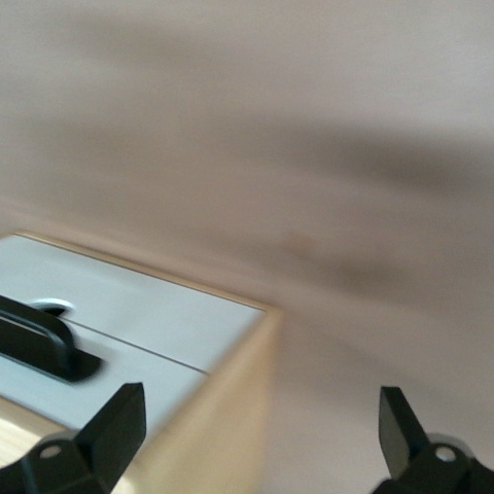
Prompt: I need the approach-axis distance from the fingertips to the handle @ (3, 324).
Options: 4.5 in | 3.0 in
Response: 4.5 in

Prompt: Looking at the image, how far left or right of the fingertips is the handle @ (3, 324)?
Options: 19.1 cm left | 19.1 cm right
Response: 19.1 cm left

